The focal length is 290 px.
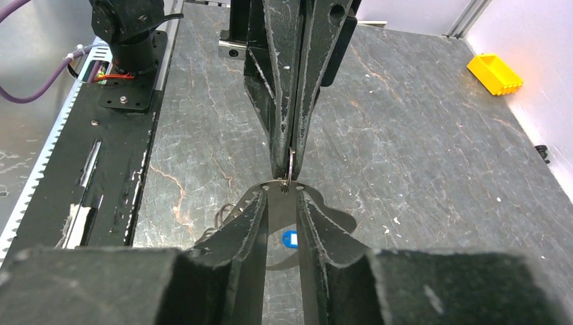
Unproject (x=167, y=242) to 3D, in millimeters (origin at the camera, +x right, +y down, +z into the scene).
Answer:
(-141, 94, 347)

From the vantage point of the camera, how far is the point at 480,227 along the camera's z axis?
17.44 inches

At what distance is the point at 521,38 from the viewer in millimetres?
643

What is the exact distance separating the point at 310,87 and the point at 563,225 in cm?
57.3

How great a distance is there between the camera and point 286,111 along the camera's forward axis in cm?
13.9

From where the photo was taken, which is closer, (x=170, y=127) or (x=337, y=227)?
(x=337, y=227)

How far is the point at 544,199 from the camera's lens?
0.50 metres

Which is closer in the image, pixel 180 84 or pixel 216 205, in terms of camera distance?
pixel 216 205

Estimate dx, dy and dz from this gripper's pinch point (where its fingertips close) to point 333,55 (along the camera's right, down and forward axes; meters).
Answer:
(0.031, -0.083, 0.029)

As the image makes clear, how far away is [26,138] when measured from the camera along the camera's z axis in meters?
0.38

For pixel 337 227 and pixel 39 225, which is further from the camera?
pixel 39 225

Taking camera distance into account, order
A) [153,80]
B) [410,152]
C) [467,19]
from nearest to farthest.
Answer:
1. [153,80]
2. [410,152]
3. [467,19]

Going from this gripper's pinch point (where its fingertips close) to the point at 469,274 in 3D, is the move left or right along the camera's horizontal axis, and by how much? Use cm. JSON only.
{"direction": "right", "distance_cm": 2.2}

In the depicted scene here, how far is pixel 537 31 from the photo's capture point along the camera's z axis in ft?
2.00

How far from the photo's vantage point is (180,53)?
530 mm

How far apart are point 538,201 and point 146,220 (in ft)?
2.03

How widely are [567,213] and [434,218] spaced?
260 mm

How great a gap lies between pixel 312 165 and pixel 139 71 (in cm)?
31.3

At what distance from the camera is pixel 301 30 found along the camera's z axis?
136 mm

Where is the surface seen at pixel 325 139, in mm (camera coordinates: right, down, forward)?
(66, -39, 480)

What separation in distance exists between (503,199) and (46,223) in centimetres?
65.4

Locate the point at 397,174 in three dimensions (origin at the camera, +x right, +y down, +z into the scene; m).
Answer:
(0.181, 0.018, 0.469)

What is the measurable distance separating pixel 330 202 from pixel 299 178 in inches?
2.19

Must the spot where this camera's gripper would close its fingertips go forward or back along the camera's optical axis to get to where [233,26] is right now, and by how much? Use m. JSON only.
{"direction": "forward", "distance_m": 0.031}

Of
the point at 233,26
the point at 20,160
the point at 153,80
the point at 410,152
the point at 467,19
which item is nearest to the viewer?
the point at 233,26

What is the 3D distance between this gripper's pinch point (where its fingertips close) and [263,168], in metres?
0.28

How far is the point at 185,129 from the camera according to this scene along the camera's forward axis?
441 millimetres
